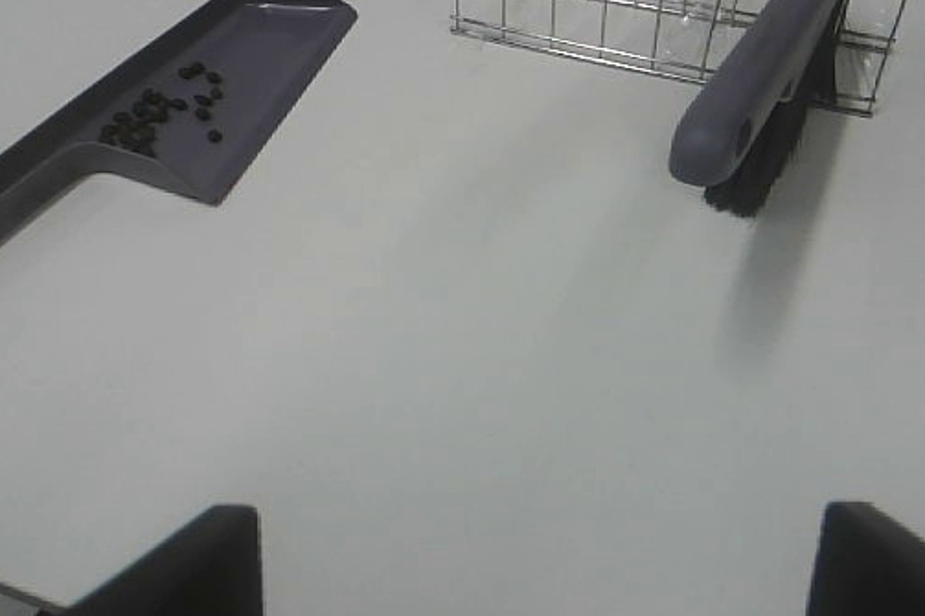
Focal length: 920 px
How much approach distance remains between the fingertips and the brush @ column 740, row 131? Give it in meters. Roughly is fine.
0.29 m
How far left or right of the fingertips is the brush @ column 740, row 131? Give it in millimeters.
Right by 90 mm
